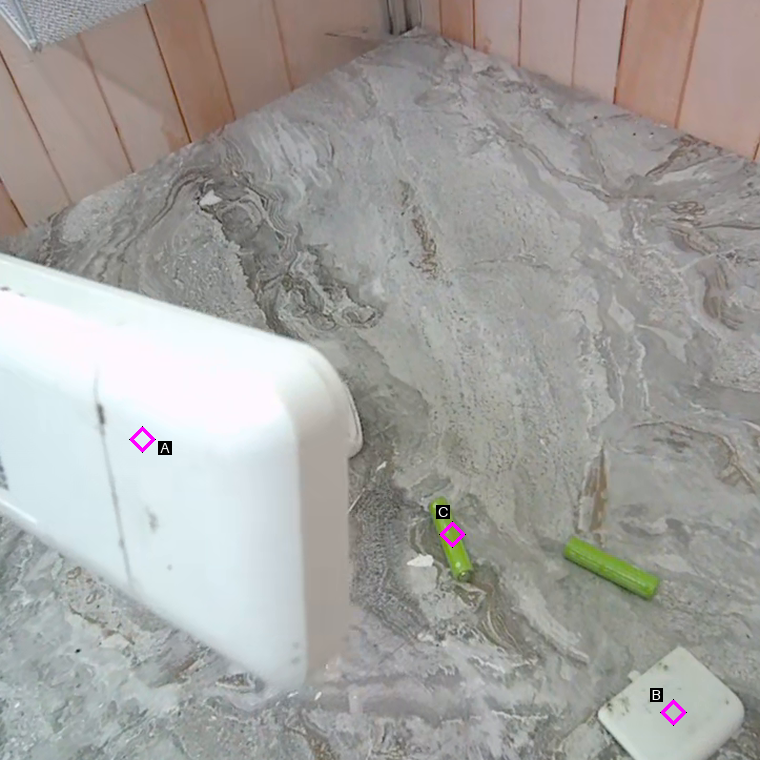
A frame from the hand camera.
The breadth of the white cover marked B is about 4.8 centimetres.
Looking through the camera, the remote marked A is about 10.8 centimetres away.
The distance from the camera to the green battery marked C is 34.8 centimetres.
